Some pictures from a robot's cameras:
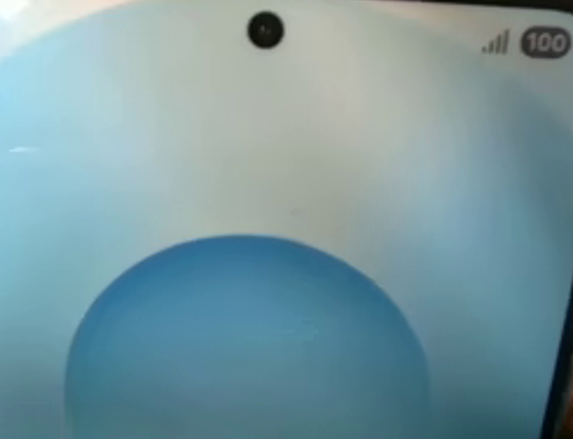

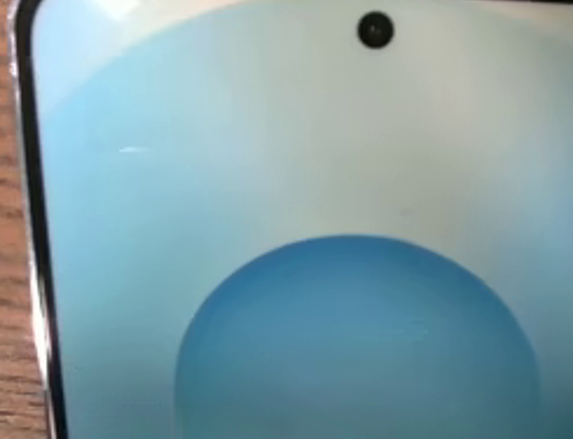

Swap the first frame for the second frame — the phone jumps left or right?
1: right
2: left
1
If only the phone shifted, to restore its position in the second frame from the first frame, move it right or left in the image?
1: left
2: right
2
